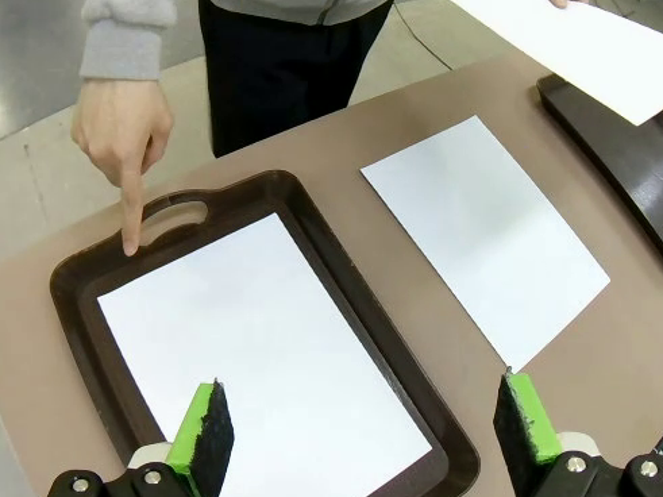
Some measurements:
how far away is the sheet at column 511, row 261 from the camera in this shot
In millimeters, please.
The sheet at column 511, row 261 sits about 570 millimetres away.

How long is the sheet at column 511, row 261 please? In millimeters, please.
That's around 294 millimetres.

